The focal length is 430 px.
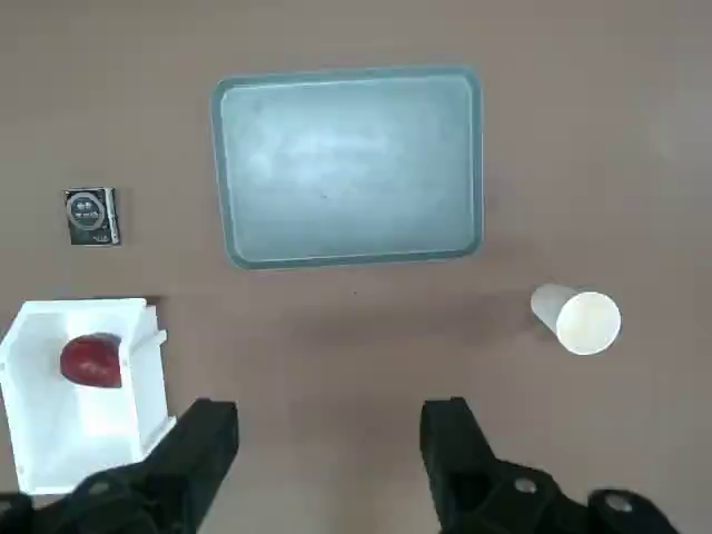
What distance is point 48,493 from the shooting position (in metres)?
0.54

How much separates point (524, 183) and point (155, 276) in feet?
1.72

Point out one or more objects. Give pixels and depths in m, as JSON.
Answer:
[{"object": "small case", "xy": [92, 217], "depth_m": 0.554}]

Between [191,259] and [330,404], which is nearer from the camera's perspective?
[191,259]

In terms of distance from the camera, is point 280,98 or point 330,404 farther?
point 330,404

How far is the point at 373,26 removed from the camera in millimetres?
542

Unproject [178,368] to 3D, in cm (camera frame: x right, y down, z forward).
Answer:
(-26.1, 14.0, 61.9)

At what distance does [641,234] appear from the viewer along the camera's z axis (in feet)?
1.97

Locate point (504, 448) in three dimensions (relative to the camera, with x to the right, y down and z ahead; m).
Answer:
(0.222, 0.272, 0.655)

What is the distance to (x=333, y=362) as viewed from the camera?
623 millimetres

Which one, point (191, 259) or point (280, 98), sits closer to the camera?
point (280, 98)

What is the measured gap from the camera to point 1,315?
0.60 meters

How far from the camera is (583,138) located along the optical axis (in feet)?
1.88

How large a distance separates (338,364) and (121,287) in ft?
1.06

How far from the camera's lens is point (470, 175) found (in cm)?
57.7

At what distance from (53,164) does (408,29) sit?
496 millimetres

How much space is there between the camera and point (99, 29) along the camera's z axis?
53.6cm

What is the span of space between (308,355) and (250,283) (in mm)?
132
